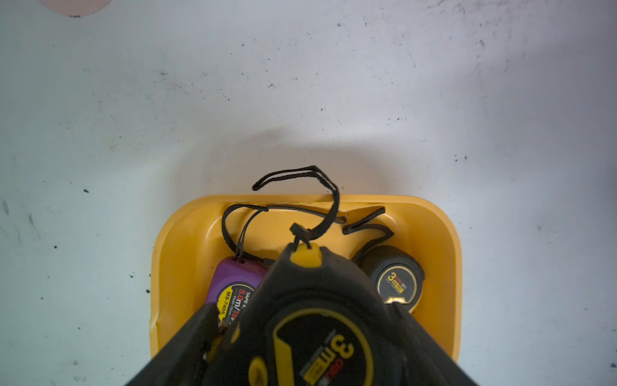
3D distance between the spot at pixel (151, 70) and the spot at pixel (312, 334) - 10.6 inches.
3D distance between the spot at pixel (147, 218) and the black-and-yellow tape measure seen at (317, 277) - 8.7 inches.
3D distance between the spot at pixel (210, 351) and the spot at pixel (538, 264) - 14.0 inches.
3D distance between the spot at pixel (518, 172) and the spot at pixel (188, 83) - 15.0 inches.
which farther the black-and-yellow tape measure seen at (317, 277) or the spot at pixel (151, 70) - The spot at pixel (151, 70).
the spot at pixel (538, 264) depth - 10.0 inches.
